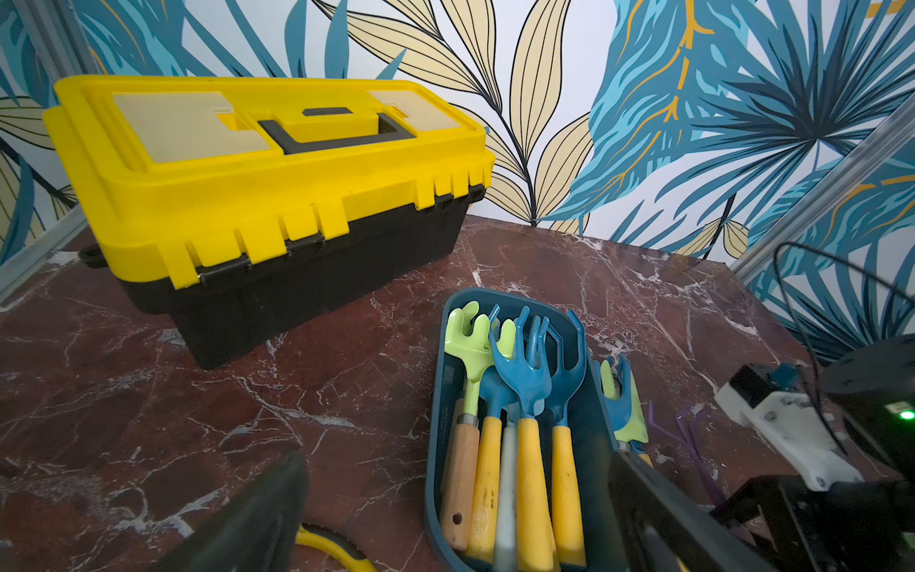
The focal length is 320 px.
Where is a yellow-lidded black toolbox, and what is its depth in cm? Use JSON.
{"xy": [276, 199], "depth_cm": 22.8}
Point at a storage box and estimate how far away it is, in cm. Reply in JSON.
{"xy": [436, 396], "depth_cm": 26.4}
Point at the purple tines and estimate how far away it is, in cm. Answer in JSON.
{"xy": [688, 431], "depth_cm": 39.7}
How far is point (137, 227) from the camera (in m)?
0.182
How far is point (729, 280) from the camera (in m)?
0.703
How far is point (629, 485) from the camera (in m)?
0.085
